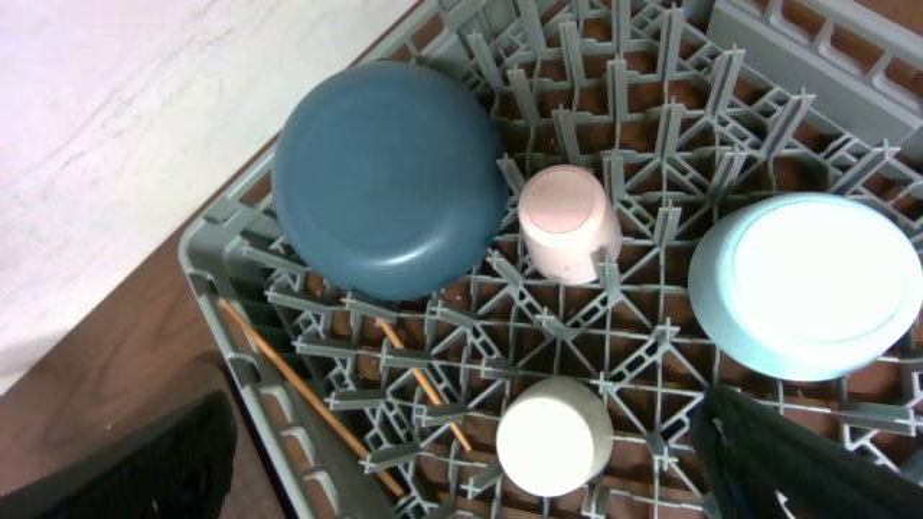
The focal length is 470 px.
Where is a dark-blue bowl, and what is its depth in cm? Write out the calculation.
Location: (390, 185)
Edges: (372, 64), (404, 297)
Size in pixels = sqrt((404 - 372)^2 + (297 - 64)^2) = 235 px
True size ≈ 18.2 cm
Depth = focal length * true size / size in pixels = 470 * 18.2 / 235 = 36.4 cm
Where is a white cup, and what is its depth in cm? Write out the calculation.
Location: (555, 426)
Edges: (516, 400), (593, 476)
Size in pixels = sqrt((593 - 516)^2 + (476 - 400)^2) = 108 px
True size ≈ 6.0 cm
Depth = focal length * true size / size in pixels = 470 * 6.0 / 108 = 26.1 cm
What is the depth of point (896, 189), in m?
0.33
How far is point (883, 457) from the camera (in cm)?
29.7
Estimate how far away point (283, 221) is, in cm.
37.1
